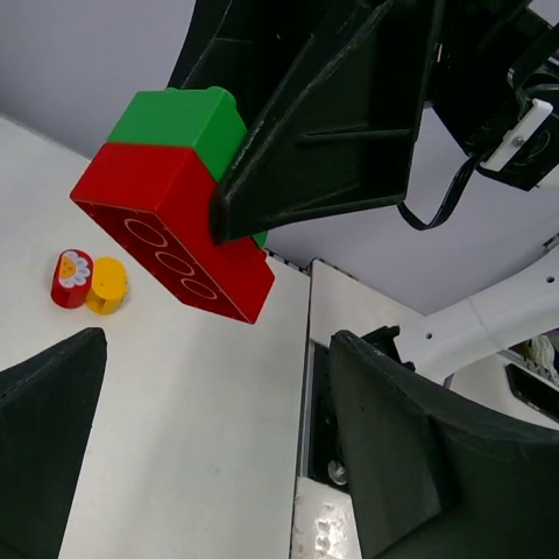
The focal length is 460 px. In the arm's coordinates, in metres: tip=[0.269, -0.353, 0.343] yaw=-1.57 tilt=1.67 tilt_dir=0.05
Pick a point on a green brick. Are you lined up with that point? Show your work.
Green brick: at (200, 119)
Going straight down, the gripper lands at: (213, 338)
Gap right in the image ≈ -0.032 m
Gap up in the image ≈ 0.011 m
Image right, in the arm's axes = (cos(yaw), sin(yaw)) = (cos(-1.57), sin(-1.57)) = (0.001, -1.000)
Image up, in the arm's axes = (-sin(yaw), cos(yaw)) = (1.000, 0.001)
Move = gap right × image right + gap up × image up = -0.032 × (0.001, -1.000) + 0.011 × (1.000, 0.001) = (0.011, 0.032) m
New position = tip + move = (0.269, -0.353) + (0.011, 0.032) = (0.280, -0.321) m
Distance to move = √(0.011² + 0.032²) = 0.034 m
Lined up (within 0.02 m)? 0.034 ≥ 0.02, so no
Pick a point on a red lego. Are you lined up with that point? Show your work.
Red lego: at (146, 192)
Going straight down, the gripper lands at: (213, 338)
Gap right in the image ≈ -0.038 m
Gap up in the image ≈ -0.004 m
Image right, in the arm's axes = (cos(yaw), sin(yaw)) = (cos(-1.57), sin(-1.57)) = (0.001, -1.000)
Image up, in the arm's axes = (-sin(yaw), cos(yaw)) = (1.000, 0.001)
Move = gap right × image right + gap up × image up = -0.038 × (0.001, -1.000) + (-0.004) × (1.000, 0.001) = (-0.004, 0.038) m
New position = tip + move = (0.269, -0.353) + (-0.004, 0.038) = (0.265, -0.315) m
Distance to move = √((-0.004)² + 0.038²) = 0.038 m
Lined up (within 0.02 m)? 0.038 ≥ 0.02, so no
